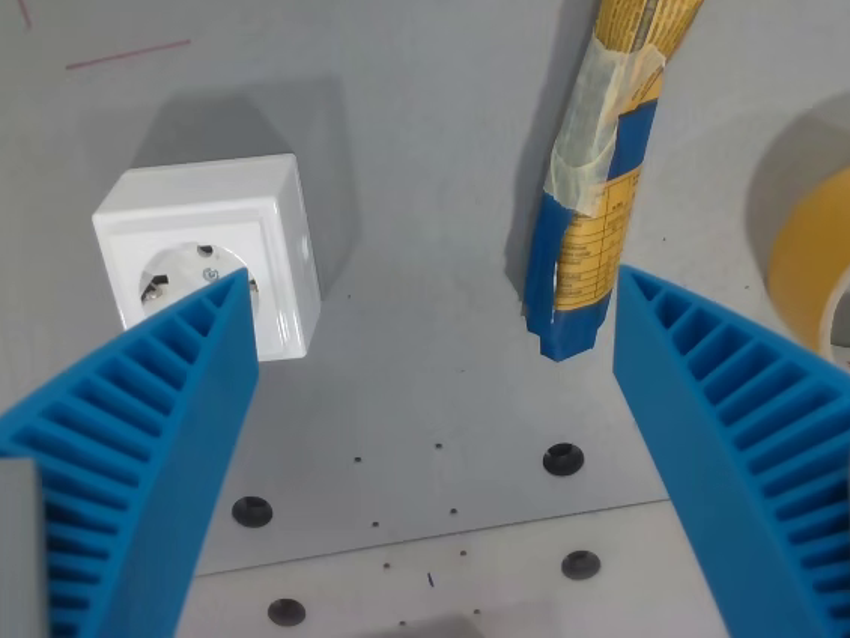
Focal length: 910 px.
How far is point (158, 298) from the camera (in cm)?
32.0
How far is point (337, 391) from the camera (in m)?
0.386
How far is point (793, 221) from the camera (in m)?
0.350
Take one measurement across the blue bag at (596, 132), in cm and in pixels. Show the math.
Real size ≈ 3.2 cm
Edge pixels: (562, 121), (645, 148)
Apparent size = √((645 - 562)² + (148 - 121)²) = 87 px
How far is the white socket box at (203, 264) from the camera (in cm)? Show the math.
Real size ≈ 7.1 cm
Edge pixels: (109, 274), (311, 253)
Apparent size = √((311 - 109)² + (274 - 253)²) = 203 px
Depth = focal length × real size / apparent size = 910 × 7.1 / 203 = 31.8 cm
